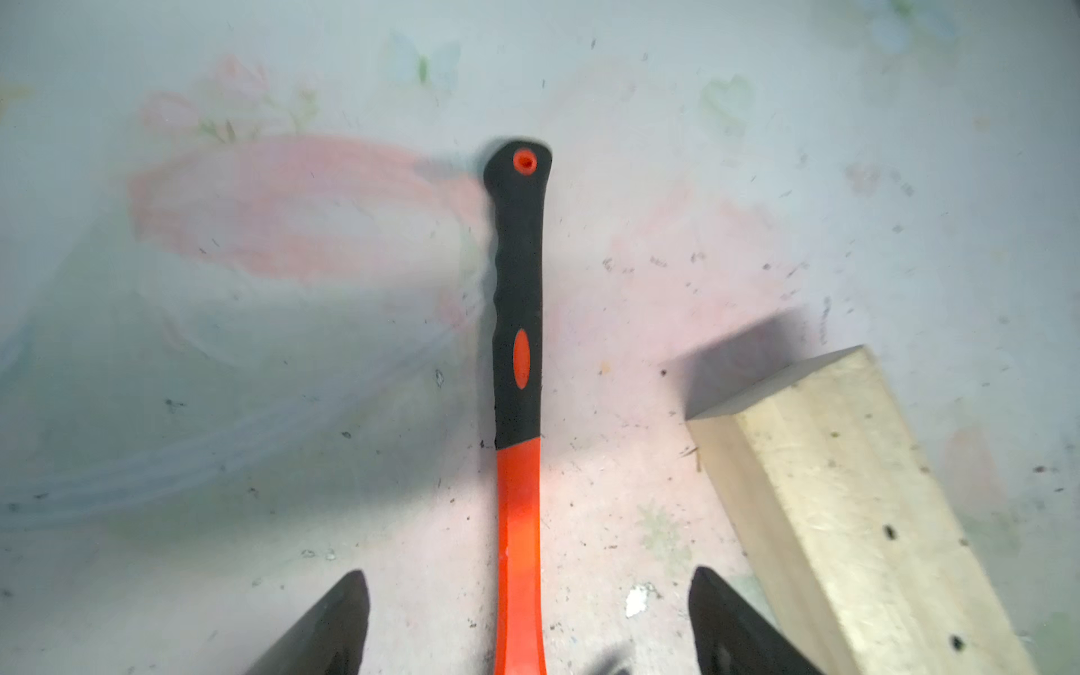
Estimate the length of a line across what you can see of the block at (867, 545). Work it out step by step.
Actual span ≈ 8.9 cm
Opposite edges: (767, 598), (948, 503)
Span in pixels = √((948 - 767)² + (598 - 503)²) = 204 px
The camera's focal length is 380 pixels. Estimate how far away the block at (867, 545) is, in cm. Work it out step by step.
Distance = focal length · actual span / span in pixels = 380 · 8.9 / 204 = 16.6 cm
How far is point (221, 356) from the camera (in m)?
0.166
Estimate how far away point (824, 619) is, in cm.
15.7
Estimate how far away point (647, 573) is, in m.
0.180
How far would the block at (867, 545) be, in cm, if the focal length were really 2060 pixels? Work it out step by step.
Distance = focal length · actual span / span in pixels = 2060 · 8.9 / 204 = 89.9 cm
